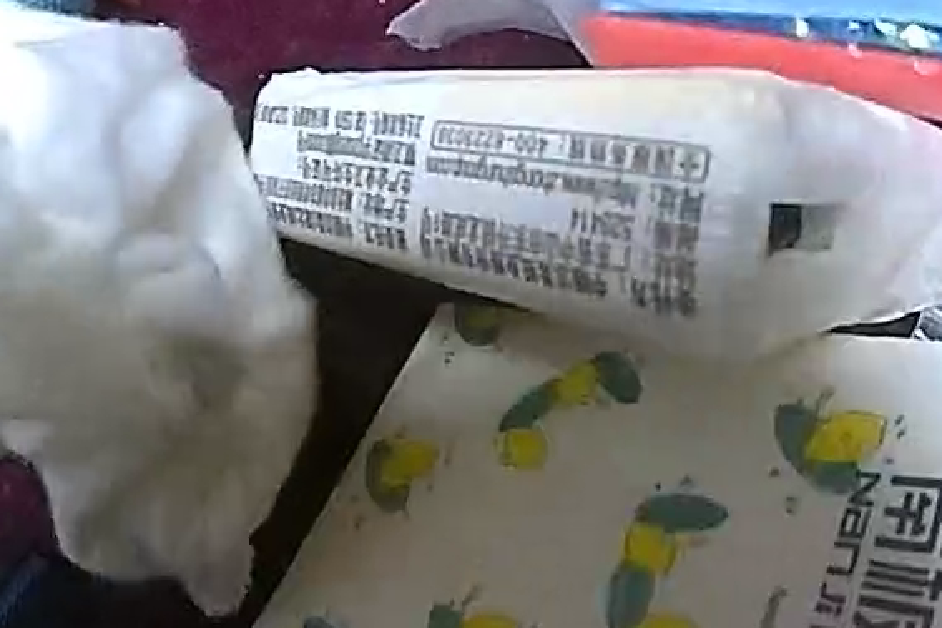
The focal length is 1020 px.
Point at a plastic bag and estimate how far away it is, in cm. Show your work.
Location: (685, 208)
Opposite edges: (612, 332), (620, 75)
Apparent size = √((620 − 612)² + (332 − 75)²) = 257 px
True size ≈ 2.3 cm
Depth = focal length × true size / apparent size = 1020 × 2.3 / 257 = 9.1 cm
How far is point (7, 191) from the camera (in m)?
0.080
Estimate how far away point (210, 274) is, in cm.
9.0
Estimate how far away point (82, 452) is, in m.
0.081
